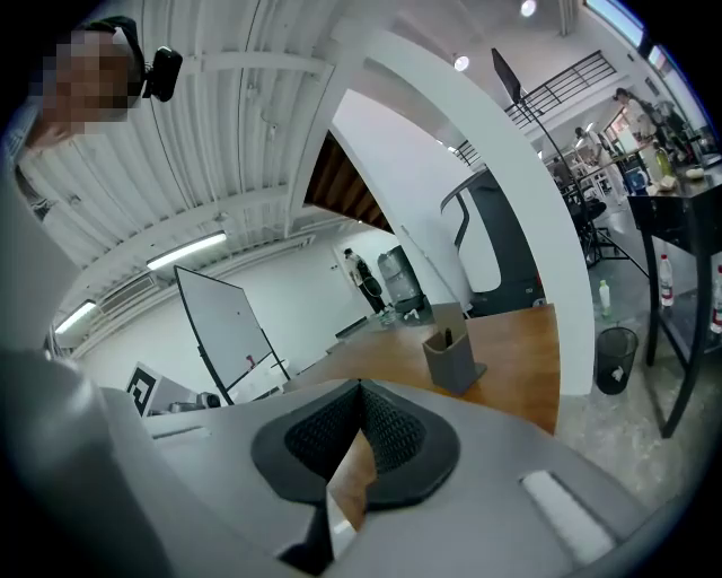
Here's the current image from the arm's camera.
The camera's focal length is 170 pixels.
How far away from the viewer does pixel x=298, y=195 sit, in cm? No need to be exact.
220 cm.
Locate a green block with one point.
No green block in view, so I can't say.
So how far away from us is pixel x=244, y=326 in this picture, in cm? No need to be exact.
I'd estimate 152 cm.
